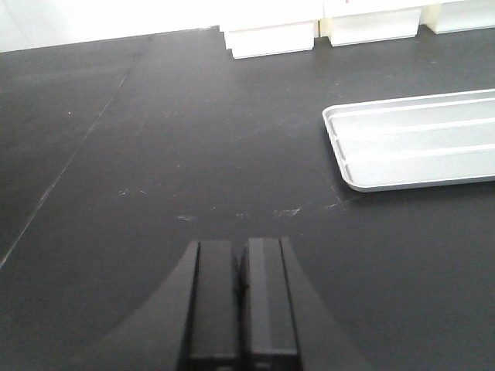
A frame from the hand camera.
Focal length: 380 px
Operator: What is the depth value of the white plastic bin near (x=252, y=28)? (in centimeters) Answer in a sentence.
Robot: The camera sees the white plastic bin near (x=252, y=28) at a depth of 58.7 cm.
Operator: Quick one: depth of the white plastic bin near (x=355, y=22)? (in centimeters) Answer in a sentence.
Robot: The white plastic bin near (x=355, y=22) has a depth from the camera of 58.2 cm.
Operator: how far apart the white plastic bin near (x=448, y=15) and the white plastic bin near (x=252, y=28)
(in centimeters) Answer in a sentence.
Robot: The white plastic bin near (x=448, y=15) and the white plastic bin near (x=252, y=28) sit about 28.7 cm from each other.
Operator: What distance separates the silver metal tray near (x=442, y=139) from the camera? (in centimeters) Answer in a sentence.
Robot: The silver metal tray near (x=442, y=139) is at a depth of 36.9 cm.
